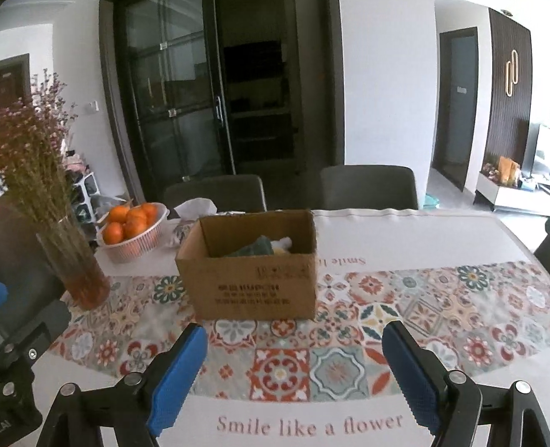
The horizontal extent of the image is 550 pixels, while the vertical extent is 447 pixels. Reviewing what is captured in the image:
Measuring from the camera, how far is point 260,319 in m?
0.450

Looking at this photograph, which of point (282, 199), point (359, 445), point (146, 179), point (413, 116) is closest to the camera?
point (359, 445)

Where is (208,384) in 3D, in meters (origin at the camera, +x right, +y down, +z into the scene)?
(-0.114, 0.256, 0.347)

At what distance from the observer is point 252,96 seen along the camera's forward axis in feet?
5.219

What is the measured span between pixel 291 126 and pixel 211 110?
550mm

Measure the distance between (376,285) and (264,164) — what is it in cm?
148.4

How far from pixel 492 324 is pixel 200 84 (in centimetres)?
180.2

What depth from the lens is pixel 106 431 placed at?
10.00 inches

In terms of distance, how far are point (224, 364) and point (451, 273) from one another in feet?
1.740

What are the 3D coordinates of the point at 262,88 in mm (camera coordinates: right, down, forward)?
(-94, -908, 1558)

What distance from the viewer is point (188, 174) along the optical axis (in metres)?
1.782

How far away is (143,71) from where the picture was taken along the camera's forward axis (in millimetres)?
1390

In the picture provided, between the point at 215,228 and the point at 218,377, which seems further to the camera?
the point at 215,228

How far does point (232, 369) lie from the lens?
371 millimetres

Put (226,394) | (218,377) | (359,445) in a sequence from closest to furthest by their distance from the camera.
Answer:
(359,445) < (226,394) < (218,377)

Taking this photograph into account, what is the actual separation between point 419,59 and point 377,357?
1581 mm

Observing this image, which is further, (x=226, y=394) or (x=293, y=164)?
(x=293, y=164)

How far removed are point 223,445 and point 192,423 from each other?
60mm

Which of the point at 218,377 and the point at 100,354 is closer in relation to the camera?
the point at 218,377

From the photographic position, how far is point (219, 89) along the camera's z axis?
4.718ft

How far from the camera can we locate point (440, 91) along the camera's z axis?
276.1 centimetres

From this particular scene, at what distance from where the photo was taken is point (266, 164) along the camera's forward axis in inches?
72.32

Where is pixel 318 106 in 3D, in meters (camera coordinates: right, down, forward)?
(0.275, -0.781, 1.570)
